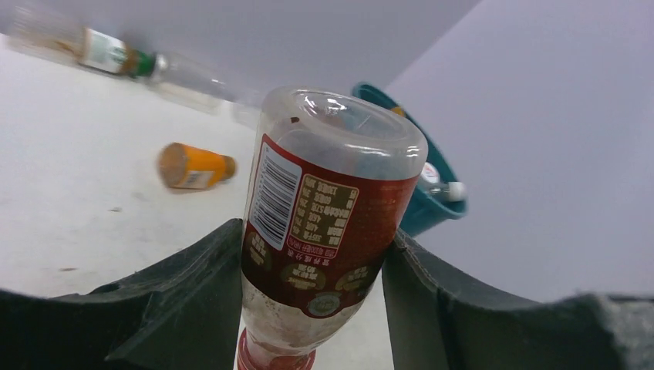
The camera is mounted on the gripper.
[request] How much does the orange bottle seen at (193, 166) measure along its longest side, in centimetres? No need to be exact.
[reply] 11 centimetres
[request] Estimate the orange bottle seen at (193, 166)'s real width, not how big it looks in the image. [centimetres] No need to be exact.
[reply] 6 centimetres
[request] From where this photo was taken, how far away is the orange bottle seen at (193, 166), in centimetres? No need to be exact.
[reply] 47 centimetres
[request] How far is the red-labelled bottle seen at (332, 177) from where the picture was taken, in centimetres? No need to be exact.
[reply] 9 centimetres
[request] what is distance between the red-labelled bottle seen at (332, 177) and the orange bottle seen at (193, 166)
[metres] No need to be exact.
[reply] 0.43 metres
